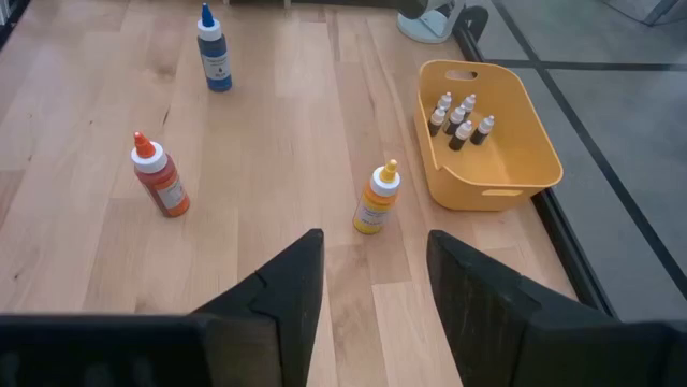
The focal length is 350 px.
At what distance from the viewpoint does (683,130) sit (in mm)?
1949

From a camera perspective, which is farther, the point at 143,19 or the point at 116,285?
the point at 143,19

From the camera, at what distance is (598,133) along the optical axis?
1844 mm

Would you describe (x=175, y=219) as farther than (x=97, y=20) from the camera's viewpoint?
No

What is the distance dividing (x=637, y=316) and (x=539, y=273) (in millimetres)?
1301

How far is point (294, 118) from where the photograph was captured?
0.488 meters

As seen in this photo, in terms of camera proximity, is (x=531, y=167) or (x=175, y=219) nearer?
(x=175, y=219)

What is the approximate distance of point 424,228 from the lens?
16.63 inches

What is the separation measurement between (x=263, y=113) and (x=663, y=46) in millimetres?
3192

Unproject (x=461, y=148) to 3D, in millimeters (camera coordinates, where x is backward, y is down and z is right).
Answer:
(-497, -60, 169)

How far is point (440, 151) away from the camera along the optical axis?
0.491 m

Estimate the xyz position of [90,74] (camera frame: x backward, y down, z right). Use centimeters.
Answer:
(-48.0, -16.1, -35.2)

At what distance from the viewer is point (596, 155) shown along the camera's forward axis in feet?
5.729

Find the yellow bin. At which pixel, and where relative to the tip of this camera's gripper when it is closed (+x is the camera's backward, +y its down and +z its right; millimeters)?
(515, 161), offset (-355, -57, 221)

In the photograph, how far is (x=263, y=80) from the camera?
52.1 centimetres

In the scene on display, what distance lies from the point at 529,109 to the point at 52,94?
0.624 m

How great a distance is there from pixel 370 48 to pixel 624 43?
2.734 meters

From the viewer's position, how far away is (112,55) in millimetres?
506
